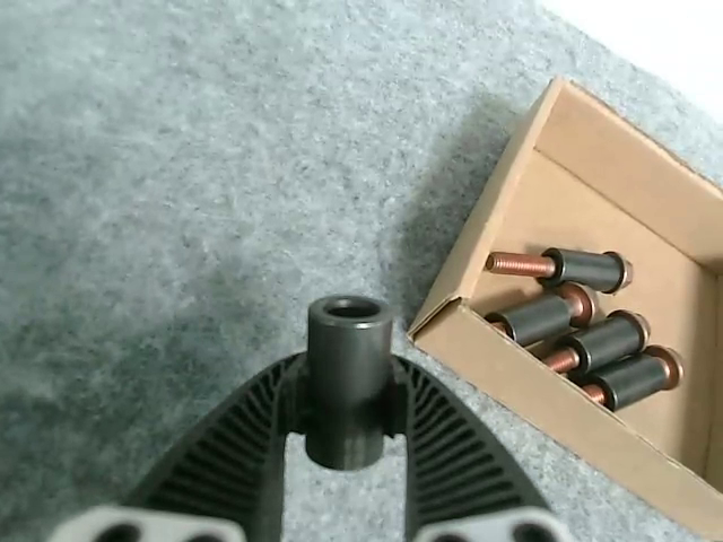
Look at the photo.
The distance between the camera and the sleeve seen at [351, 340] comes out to 10.6 cm.
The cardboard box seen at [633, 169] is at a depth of 26.8 cm.
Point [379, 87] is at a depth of 26.0 cm.
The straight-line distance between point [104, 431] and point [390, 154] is 16.3 cm.
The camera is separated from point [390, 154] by 24.1 cm.
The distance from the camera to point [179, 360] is 16.2 cm.
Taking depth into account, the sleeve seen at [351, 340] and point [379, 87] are 18.9 cm apart.
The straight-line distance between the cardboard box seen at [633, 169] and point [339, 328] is 22.6 cm.
